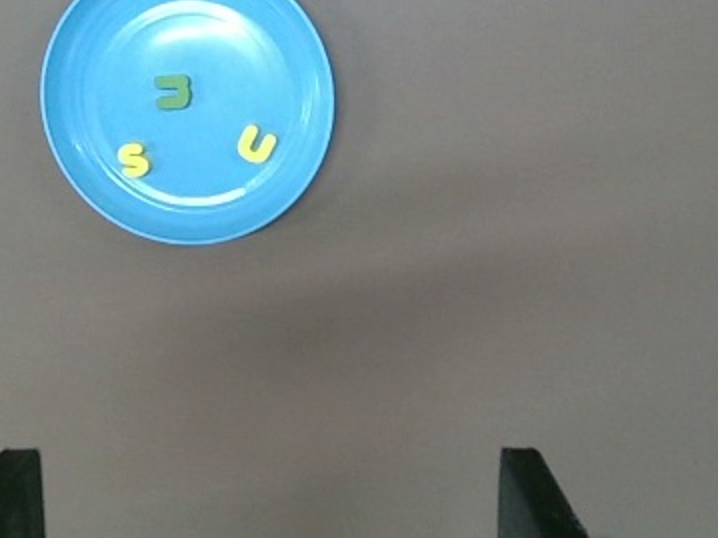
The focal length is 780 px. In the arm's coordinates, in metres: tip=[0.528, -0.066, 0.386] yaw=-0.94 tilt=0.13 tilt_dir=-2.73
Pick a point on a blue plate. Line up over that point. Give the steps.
Blue plate: pixel (221, 21)
Going straight down, the gripper lands at: (321, 150)
Error right in the picture ≈ -0.067 m
Error up in the picture ≈ 0.086 m
Picture right, in the arm's axes = (cos(yaw), sin(yaw)) = (cos(-0.94), sin(-0.94)) = (0.590, -0.808)
Picture up, in the arm's axes = (-sin(yaw), cos(yaw)) = (0.808, 0.590)
Move = error right × picture right + error up × picture up = -0.067 × (0.590, -0.808) + 0.086 × (0.808, 0.590) = (0.030, 0.105) m
Target = tip + move = (0.528, -0.066) + (0.030, 0.105) = (0.558, 0.039) m
Distance to move = √(0.030² + 0.105²) = 0.109 m
Lined up before the move (within 0.02 m)? 0.109 ≥ 0.02, so no
